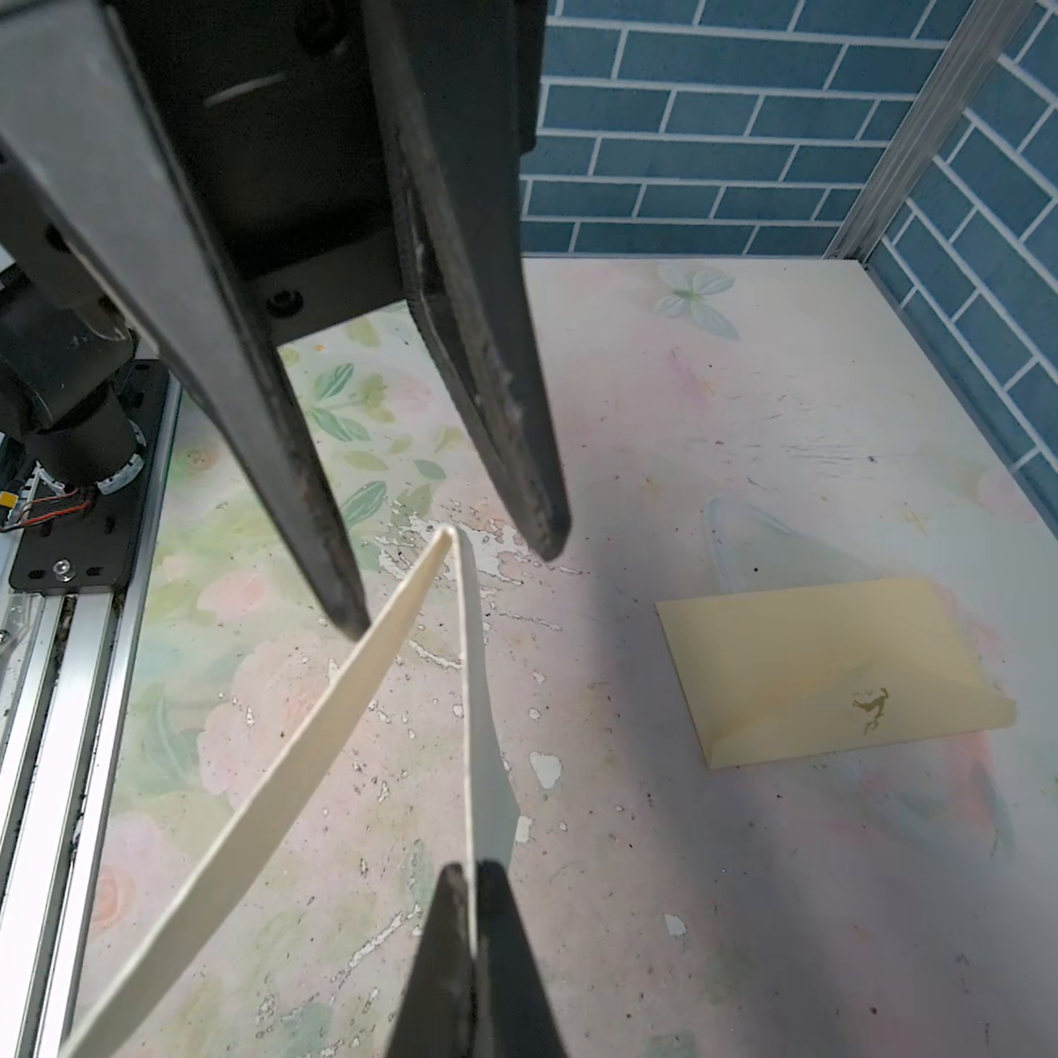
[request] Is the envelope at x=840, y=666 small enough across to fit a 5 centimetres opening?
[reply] no
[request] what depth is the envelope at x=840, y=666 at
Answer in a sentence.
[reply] The envelope at x=840, y=666 lies at roughly 414 millimetres from the camera.
